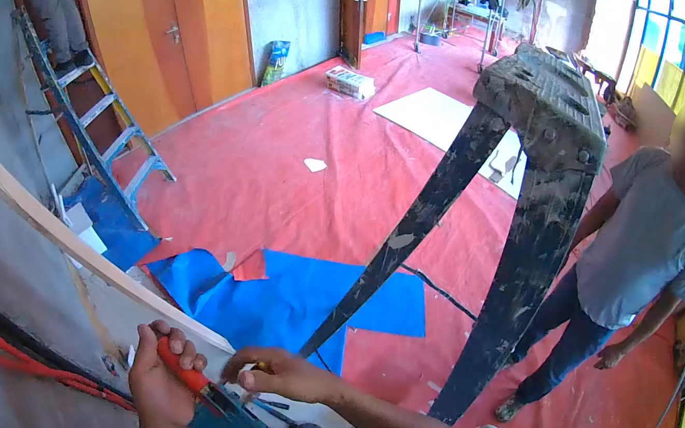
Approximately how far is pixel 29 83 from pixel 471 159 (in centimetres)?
244.0

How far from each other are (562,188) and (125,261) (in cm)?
214.1

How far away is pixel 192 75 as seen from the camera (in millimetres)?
2720

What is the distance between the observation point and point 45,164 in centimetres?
155.9

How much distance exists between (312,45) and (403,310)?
3.45 metres

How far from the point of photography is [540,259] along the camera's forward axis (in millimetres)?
318

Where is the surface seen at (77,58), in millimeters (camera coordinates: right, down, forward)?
(-1619, -1046, 1324)

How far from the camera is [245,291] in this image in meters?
1.67

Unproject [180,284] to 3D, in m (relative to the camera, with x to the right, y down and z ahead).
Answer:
(-0.914, 0.398, 1.620)

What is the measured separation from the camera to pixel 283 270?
5.850 feet

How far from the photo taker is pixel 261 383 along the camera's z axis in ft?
1.05

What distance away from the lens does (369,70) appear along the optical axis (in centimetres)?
392.2

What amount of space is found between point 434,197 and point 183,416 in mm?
399

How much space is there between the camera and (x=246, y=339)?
1401 mm

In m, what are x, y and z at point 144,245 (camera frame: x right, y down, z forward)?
(-1.278, 0.201, 1.794)

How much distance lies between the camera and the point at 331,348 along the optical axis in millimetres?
1505

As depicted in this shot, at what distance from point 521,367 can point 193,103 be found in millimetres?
3604
